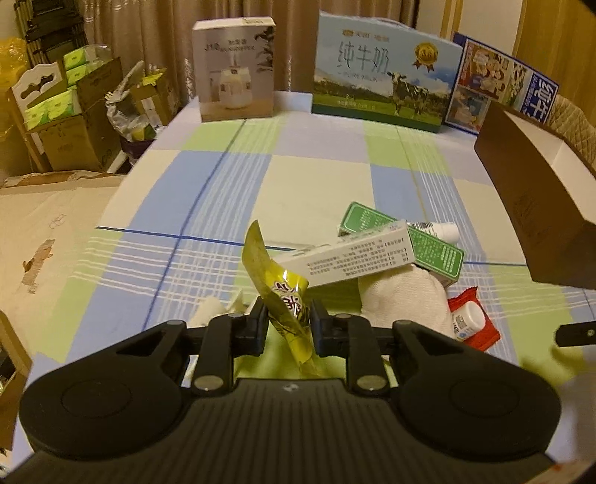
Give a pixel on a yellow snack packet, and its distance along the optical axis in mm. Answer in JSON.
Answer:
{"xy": [279, 286], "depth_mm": 141}

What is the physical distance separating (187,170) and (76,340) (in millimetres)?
266

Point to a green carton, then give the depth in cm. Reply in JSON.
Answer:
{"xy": [428, 245], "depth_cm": 21.7}

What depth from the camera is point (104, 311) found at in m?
0.220

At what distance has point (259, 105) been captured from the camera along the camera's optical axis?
1.500 ft

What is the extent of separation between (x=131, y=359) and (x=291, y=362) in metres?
0.161

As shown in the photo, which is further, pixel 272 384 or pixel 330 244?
pixel 330 244

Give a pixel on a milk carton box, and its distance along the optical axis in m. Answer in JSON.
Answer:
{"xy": [383, 73], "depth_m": 0.422}

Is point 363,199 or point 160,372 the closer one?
point 160,372

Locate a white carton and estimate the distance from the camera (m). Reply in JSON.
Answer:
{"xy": [350, 257], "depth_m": 0.186}

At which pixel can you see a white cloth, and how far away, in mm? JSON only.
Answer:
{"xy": [402, 298], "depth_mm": 181}

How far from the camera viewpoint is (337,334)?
0.315 feet

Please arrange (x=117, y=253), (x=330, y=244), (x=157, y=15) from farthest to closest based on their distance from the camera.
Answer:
(x=157, y=15), (x=117, y=253), (x=330, y=244)

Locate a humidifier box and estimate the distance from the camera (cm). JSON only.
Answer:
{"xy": [234, 69], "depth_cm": 39.6}

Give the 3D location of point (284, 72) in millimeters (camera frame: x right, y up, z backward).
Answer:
(-34, 835, -1246)

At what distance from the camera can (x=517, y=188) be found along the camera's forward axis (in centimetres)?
31.6

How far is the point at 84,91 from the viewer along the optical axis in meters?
0.673

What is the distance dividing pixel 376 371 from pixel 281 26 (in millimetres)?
1473

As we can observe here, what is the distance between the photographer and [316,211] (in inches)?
12.73

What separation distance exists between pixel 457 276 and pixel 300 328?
15.5 cm

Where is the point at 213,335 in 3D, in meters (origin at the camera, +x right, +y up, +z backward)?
(-0.025, -0.032, -0.083)

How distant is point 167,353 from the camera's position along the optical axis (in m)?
0.070

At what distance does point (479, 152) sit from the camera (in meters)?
0.449
